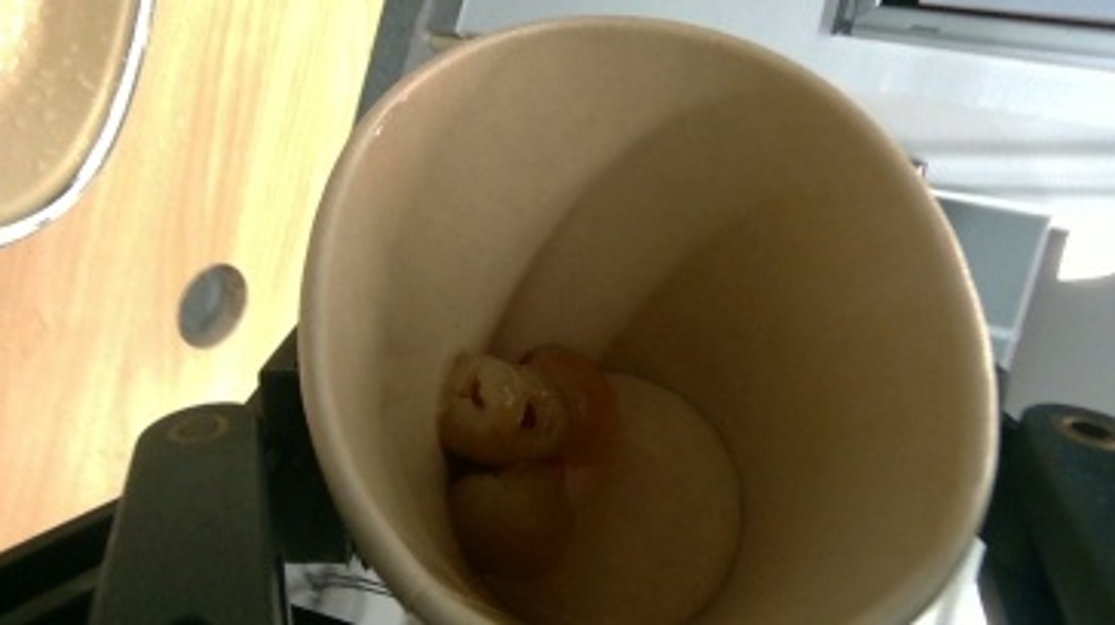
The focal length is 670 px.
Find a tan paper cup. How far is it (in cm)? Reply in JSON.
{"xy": [663, 317], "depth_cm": 14.0}
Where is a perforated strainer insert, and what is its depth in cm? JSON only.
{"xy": [65, 121], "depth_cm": 15.6}
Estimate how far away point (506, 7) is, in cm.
156.1
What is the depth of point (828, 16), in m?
1.331
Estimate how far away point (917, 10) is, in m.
1.265
